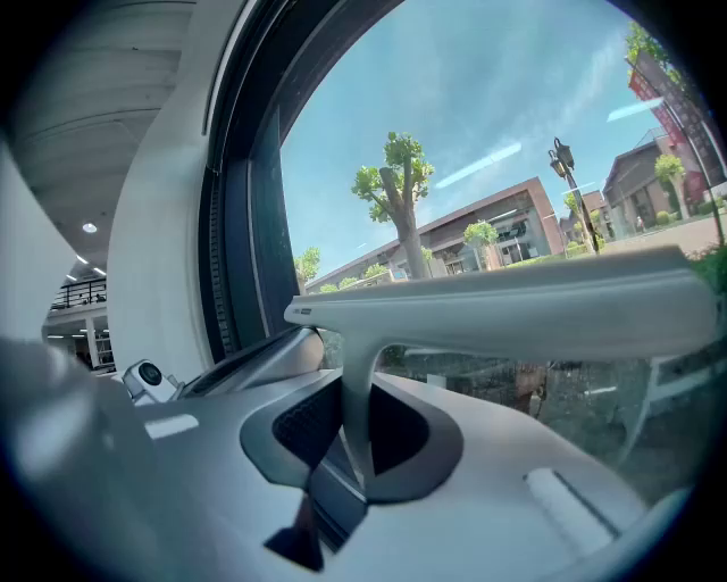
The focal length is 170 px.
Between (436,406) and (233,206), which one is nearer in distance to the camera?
(436,406)

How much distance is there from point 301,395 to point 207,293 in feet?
1.202

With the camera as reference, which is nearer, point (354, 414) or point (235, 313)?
point (354, 414)

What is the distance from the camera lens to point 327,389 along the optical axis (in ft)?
0.264

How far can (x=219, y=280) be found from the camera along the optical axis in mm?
295

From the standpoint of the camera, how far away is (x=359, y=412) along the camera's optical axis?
8.5 centimetres

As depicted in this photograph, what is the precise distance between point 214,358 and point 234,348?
73 millimetres

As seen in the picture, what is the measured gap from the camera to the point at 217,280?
0.292 meters

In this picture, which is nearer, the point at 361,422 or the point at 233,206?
the point at 361,422

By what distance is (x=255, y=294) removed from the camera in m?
0.331

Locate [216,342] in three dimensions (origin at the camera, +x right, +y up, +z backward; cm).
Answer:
(-29.2, -11.3, -28.4)

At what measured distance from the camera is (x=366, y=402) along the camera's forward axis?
0.277ft

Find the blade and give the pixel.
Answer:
(511, 308)

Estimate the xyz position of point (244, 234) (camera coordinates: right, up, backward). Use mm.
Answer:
(-257, 120, -337)

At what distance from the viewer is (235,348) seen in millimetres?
286

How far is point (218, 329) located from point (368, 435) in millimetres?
345

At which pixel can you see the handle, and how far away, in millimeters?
(359, 408), 85 millimeters

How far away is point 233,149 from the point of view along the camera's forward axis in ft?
0.998

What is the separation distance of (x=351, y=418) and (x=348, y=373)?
0.101ft
